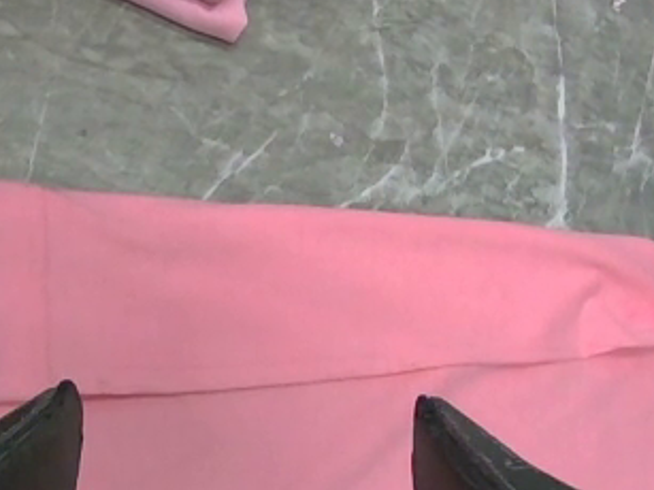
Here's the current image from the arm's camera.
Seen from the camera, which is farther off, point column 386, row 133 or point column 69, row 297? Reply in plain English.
For point column 386, row 133 versus point column 69, row 297, the deeper object is point column 386, row 133.
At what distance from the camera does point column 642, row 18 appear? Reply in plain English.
From the lens, point column 642, row 18 is about 22.7 inches away.
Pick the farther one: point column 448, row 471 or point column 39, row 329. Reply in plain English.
Of point column 448, row 471 and point column 39, row 329, the one with the larger depth is point column 39, row 329.
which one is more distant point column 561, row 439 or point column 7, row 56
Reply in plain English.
Of point column 561, row 439 and point column 7, row 56, the one with the larger depth is point column 561, row 439.
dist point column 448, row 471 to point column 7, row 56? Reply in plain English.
The distance of point column 448, row 471 from point column 7, row 56 is about 12.2 inches.
